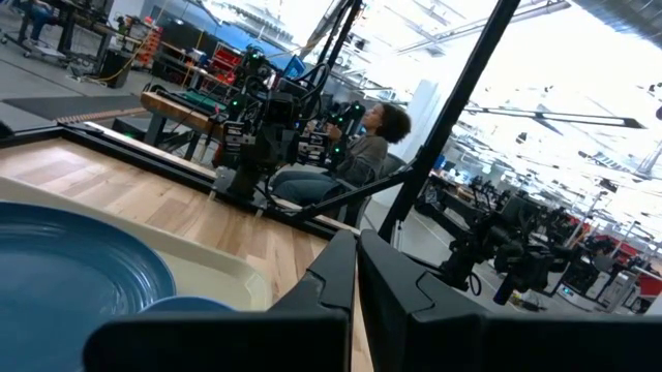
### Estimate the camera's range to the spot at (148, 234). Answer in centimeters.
45.5

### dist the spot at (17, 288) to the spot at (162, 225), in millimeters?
229

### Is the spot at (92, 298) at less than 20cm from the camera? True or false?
False

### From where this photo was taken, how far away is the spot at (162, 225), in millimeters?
529

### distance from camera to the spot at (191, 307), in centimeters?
36.5

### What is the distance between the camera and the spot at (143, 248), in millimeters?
402

